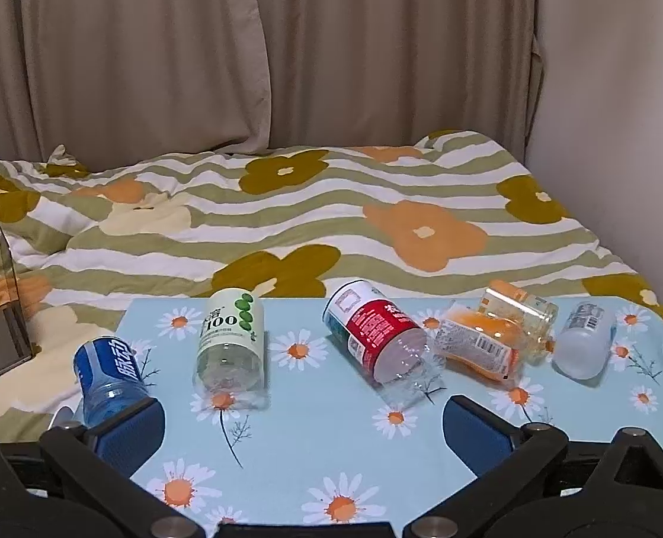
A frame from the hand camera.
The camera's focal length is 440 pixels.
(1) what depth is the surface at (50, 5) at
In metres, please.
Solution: 1.102 m
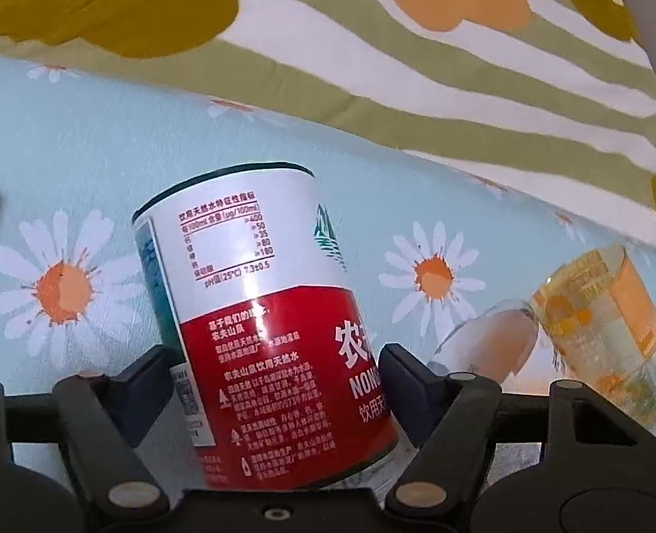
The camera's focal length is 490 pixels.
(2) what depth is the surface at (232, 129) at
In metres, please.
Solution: 0.194 m
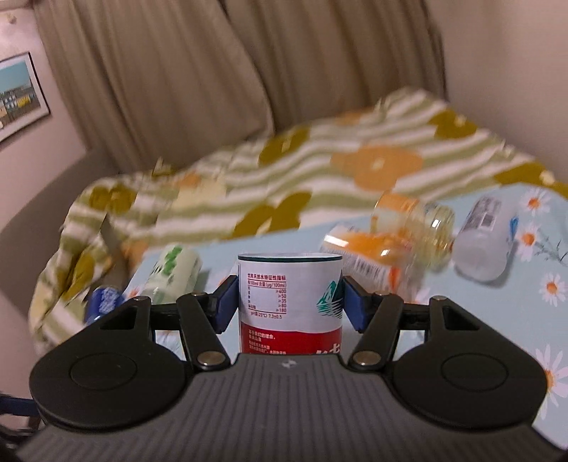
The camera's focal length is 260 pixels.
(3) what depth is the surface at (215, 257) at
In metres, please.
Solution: 0.383 m
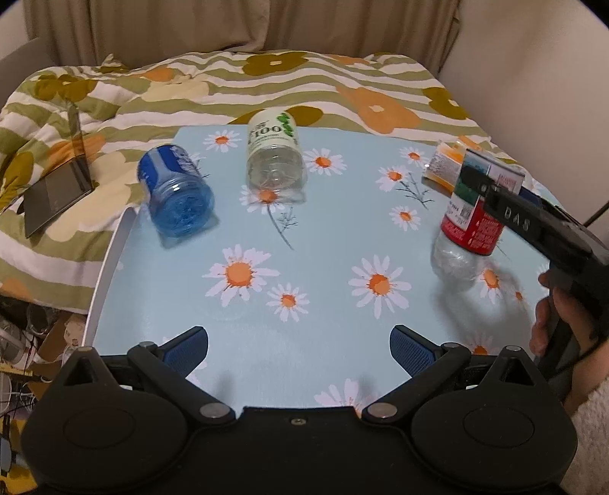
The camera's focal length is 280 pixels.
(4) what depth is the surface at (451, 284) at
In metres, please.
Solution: 0.271 m
